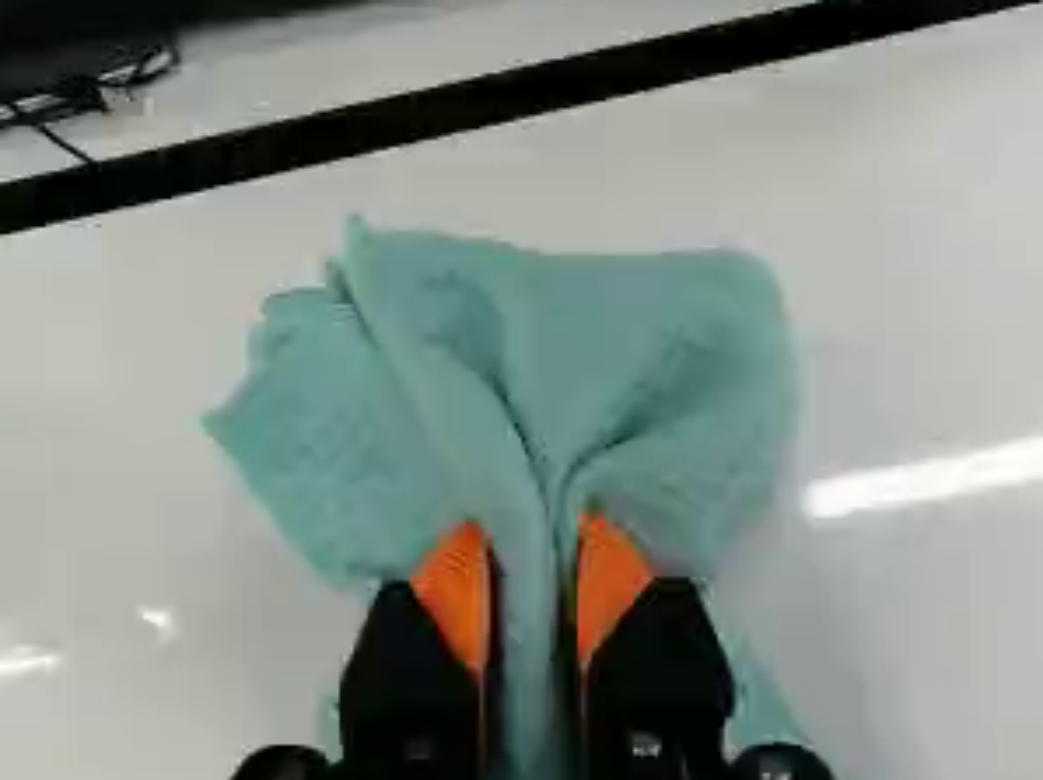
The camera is 0.254 metres above the work surface.
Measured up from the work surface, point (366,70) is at 0.000 metres.
